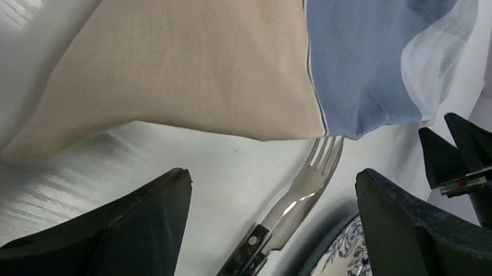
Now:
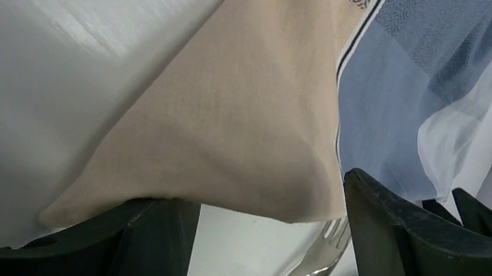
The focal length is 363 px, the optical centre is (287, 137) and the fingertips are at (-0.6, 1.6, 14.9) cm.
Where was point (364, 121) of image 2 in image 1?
[339, 42]
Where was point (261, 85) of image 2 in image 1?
[216, 1]
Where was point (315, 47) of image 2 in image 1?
out of view
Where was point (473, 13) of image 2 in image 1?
out of view
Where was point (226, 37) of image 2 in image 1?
out of view
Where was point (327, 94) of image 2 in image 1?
[292, 10]
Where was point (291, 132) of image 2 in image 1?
[254, 49]
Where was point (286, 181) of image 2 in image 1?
[253, 101]
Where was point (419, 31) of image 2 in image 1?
out of view
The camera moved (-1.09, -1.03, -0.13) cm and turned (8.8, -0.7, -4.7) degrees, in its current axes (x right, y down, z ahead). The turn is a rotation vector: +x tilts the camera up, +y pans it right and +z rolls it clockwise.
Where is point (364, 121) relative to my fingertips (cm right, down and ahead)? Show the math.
Same point in image 1: (339, 42)
Lens distortion: small
With the camera's turn undone = (339, 42) rotated by (-8.8, 0.7, 4.7) degrees = (347, 104)
Disparity in x = 347 - 364 = -17 px
Pixels from centre = 347 - 287 = 60 px
Depth = (focal length × move right - pixels from centre × move ahead) / disparity = (363 × (-1.09) - 60 × (-0.13)) / (-17) = (-395.67 - (-7.8)) / (-17) = -387.87 / (-17) = 22.8 cm
Right of the camera = (x - centre x) × depth / focal length = (364 - 287) × 22.8 / 363 = 4.8 cm
Down from the camera = (y - centre y) × depth / focal length = (121 - 137) × 22.8 / 363 = -1.0 cm
From the fingertips = (right, down, depth) - fingertips = (4.8, -1.0, 22.8) - (-0.6, 1.6, 14.9) = (5.4, -2.6, 7.9) cm
Would closing now pinch that exact spot? no
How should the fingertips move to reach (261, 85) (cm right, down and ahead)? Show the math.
Same point in image 1: (216, 1)
Lens distortion: small
With the camera's turn undone = (216, 1) rotated by (-8.8, 0.7, 4.7) degrees = (232, 57)
Disparity in x = 232 - 261 = -29 px
Pixels from centre = 232 - 287 = -55 px
Depth = (focal length × move right - pixels from centre × move ahead) / disparity = (363 × (-1.09) - (-55) × (-0.13)) / (-29) = (-395.67 - 7.15) / (-29) = -402.82 / (-29) = 13.9 cm
Right of the camera = (x - centre x) × depth / focal length = (261 - 287) × 13.9 / 363 = -1.0 cm
Down from the camera = (y - centre y) × depth / focal length = (85 - 137) × 13.9 / 363 = -2.0 cm
From the fingertips = (right, down, depth) - fingertips = (-1.0, -2.0, 13.9) - (-0.6, 1.6, 14.9) = (-0.4, -3.6, -1.0) cm
Would closing now pinch that exact spot? no
